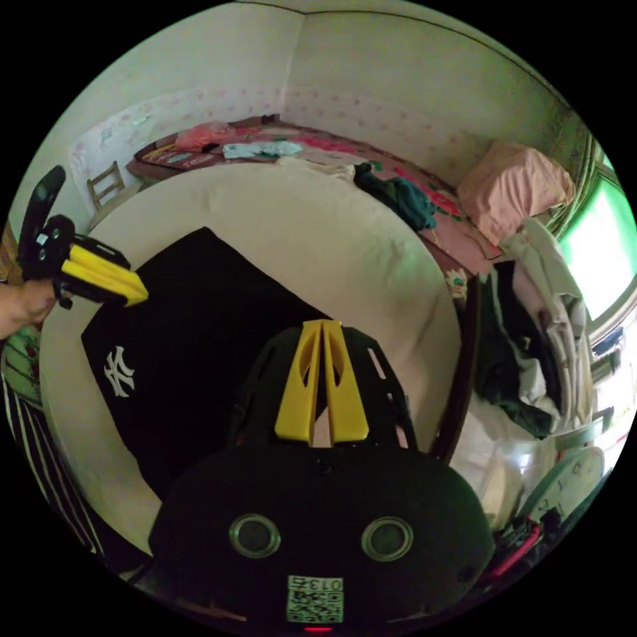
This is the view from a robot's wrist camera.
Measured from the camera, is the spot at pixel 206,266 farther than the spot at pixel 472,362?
yep

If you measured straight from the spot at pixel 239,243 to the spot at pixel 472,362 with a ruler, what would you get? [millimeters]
442 mm

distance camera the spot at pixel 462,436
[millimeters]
164 mm

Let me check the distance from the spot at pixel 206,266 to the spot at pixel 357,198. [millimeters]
440 mm

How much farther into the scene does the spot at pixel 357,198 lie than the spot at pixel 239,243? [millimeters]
153 mm

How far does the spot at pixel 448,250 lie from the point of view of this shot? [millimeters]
547 mm

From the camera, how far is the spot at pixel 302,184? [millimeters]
454 mm

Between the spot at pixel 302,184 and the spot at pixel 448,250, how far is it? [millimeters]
546 mm

